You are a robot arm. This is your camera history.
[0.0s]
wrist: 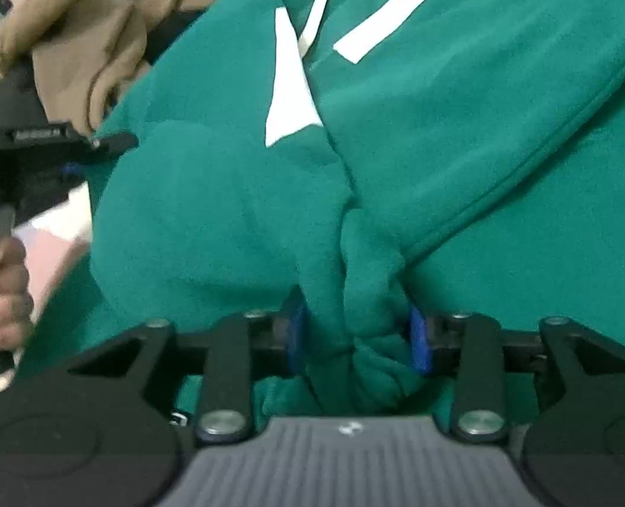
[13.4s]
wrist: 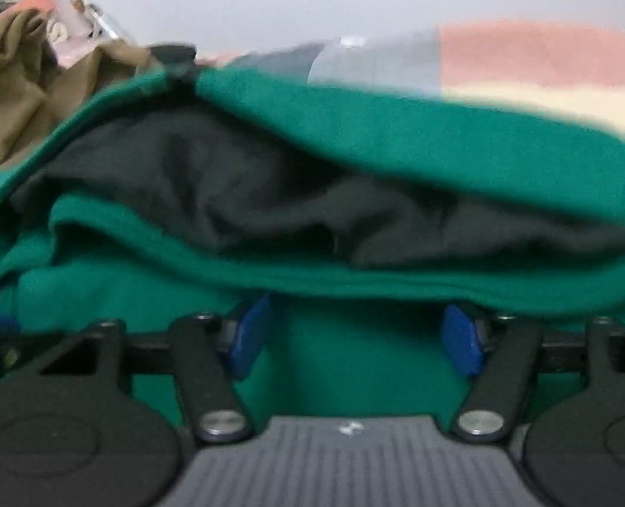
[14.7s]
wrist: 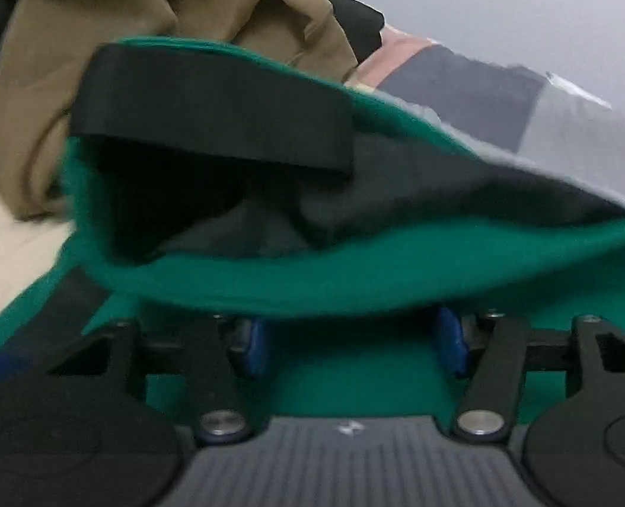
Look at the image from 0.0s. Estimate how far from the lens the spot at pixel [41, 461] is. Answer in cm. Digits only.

4.7

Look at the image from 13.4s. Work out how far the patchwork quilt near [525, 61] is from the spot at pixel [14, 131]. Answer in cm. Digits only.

56.3

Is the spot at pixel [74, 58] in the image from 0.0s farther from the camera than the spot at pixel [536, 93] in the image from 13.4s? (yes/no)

Yes

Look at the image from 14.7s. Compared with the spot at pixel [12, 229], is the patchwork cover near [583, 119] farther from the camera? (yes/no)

Yes

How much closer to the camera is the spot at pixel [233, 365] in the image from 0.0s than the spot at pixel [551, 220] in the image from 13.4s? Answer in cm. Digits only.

3.6

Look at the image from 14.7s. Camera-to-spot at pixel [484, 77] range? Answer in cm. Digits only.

40.4

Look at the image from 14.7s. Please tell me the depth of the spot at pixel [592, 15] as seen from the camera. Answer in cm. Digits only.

102.3

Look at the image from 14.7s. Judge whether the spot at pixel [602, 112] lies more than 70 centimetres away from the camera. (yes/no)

No

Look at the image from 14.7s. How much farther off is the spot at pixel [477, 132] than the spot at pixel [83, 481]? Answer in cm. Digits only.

31.9

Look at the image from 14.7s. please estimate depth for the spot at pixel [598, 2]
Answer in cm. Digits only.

98.5

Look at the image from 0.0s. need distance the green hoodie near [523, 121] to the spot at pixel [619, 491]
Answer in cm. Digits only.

14.2

